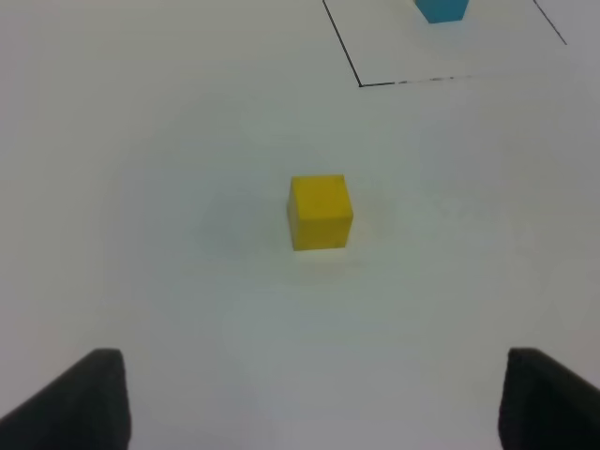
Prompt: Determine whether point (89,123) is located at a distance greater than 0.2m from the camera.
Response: Yes

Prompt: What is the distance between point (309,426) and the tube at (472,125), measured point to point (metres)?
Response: Tube not found

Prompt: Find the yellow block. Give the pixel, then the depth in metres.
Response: (320,212), 0.370m

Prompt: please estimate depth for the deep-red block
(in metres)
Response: Not in this picture

